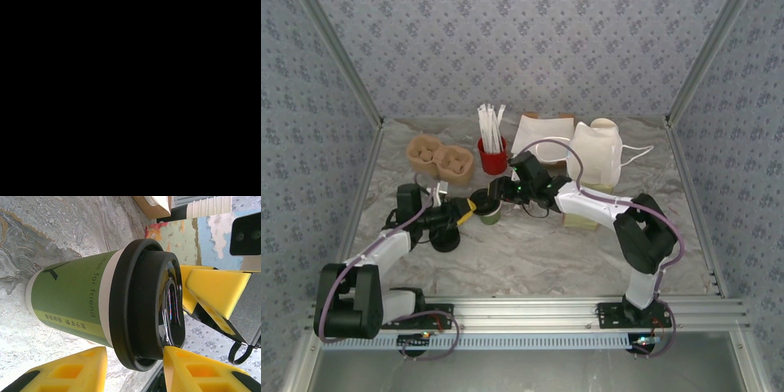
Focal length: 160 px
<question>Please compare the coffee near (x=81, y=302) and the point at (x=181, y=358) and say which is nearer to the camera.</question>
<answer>The point at (x=181, y=358)</answer>
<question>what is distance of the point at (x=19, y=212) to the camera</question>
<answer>Approximately 0.144 metres</answer>
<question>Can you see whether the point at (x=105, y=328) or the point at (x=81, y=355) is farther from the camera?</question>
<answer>The point at (x=105, y=328)</answer>
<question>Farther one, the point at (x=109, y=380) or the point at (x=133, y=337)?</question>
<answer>The point at (x=109, y=380)</answer>
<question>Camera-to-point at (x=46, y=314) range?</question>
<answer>Approximately 0.134 metres</answer>
